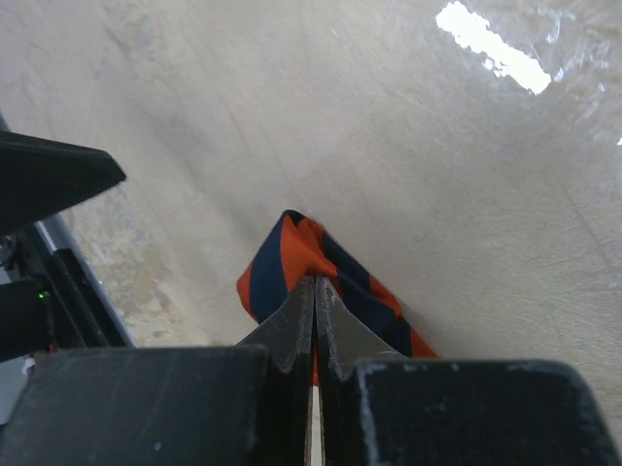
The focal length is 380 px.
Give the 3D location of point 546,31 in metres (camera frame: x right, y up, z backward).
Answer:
(0.073, 0.067, -0.122)

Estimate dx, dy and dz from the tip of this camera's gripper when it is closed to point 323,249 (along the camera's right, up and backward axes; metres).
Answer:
(0.003, 0.013, -0.022)

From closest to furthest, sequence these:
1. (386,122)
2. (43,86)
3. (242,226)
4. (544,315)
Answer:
(544,315) → (386,122) → (242,226) → (43,86)

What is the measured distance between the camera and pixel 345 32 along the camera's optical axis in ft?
0.52

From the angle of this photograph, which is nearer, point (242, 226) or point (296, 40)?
point (296, 40)

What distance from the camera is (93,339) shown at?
30.4 centimetres

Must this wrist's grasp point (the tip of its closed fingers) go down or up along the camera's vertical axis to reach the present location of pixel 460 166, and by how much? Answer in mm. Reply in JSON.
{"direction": "up", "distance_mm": 45}

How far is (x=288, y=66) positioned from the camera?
0.583ft

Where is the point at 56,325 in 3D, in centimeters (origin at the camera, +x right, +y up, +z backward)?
(-21.9, -7.3, -31.6)

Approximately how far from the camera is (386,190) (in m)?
0.16

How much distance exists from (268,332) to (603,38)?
0.428 feet

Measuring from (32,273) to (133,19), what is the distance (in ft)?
0.79

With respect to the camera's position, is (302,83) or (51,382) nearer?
(51,382)

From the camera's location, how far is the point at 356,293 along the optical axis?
0.15 metres

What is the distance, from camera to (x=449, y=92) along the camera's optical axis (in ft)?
0.46

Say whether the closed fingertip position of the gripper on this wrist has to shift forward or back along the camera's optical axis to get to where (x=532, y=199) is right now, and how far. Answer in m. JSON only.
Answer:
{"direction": "back", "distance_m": 0.019}

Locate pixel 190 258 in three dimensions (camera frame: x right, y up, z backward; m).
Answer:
(-0.079, -0.012, -0.235)

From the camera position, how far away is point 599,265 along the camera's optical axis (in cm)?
12.2

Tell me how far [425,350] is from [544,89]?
0.10 meters

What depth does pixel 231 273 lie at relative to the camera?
0.22 meters

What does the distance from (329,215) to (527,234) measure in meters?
0.08

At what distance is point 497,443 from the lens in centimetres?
2.9

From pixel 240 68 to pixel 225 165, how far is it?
50 mm

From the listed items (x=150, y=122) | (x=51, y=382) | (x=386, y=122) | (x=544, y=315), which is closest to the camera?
(x=51, y=382)

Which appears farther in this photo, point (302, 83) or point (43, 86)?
point (43, 86)

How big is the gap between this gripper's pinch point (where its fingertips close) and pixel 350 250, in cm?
3.0

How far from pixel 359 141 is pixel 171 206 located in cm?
13.5
